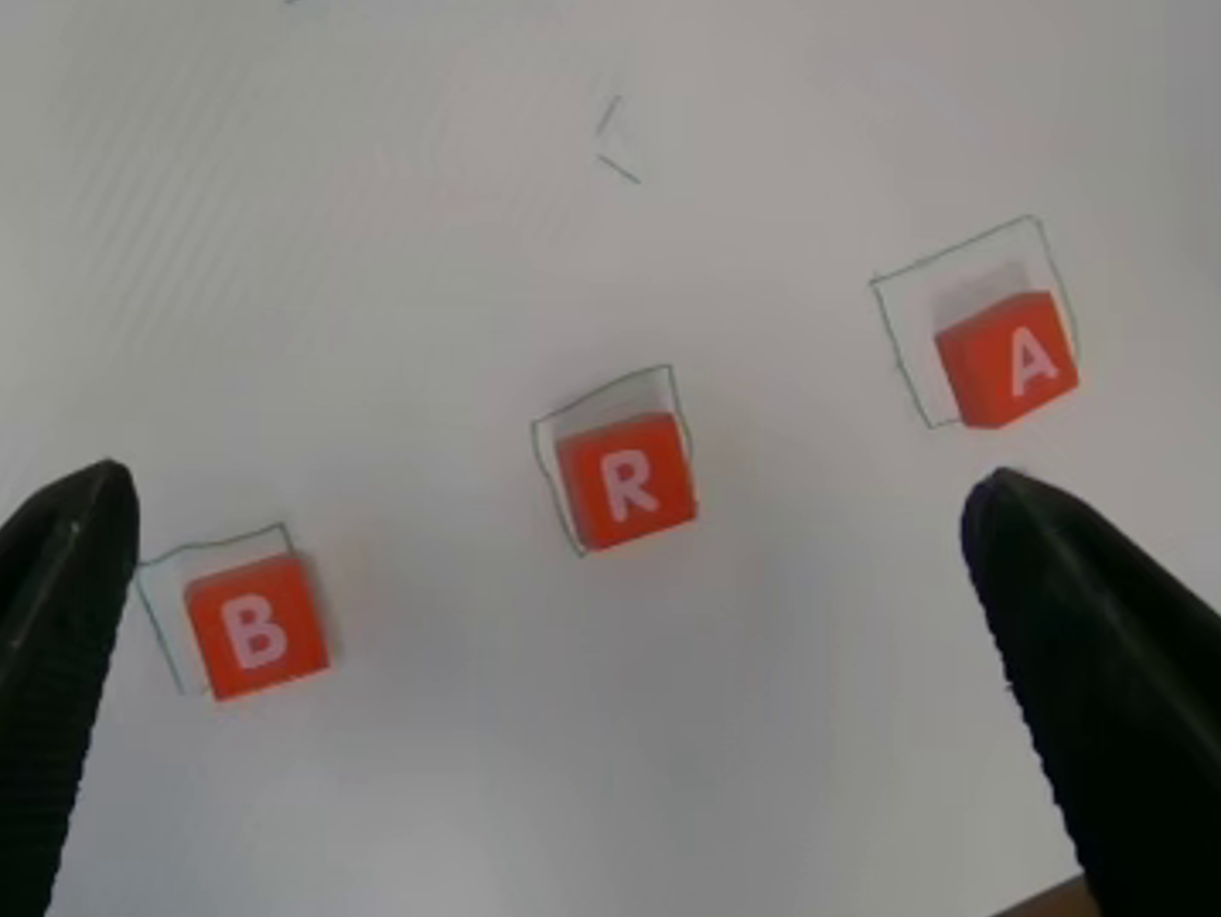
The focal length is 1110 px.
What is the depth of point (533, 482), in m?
0.29
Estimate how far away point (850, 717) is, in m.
0.33
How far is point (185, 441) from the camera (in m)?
0.27
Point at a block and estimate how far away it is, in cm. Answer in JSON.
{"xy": [1004, 352], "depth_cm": 30.3}
